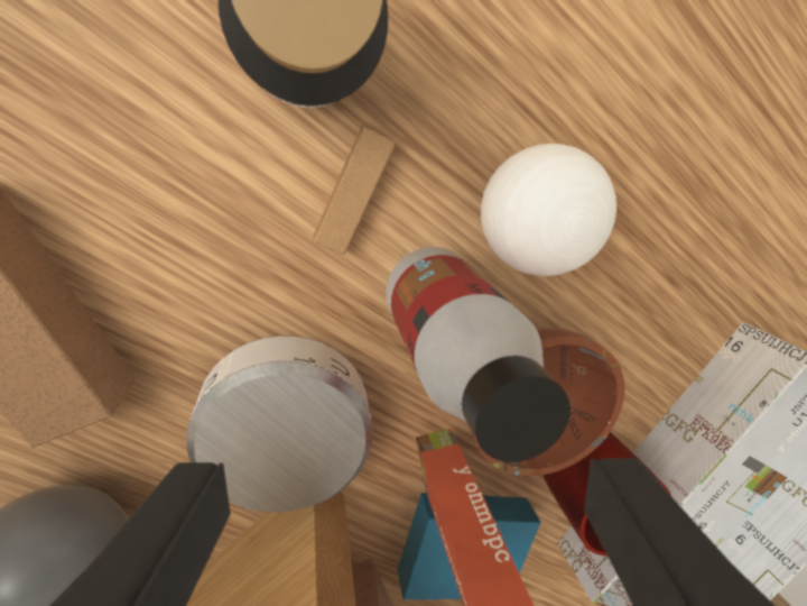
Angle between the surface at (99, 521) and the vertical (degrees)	1
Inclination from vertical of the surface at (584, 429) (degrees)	12
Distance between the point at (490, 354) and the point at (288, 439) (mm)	116
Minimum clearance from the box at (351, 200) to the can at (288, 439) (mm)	48
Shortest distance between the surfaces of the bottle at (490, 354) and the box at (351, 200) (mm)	27
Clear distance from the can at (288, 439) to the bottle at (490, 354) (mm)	32
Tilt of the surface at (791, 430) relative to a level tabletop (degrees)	0
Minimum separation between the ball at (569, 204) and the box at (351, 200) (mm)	44
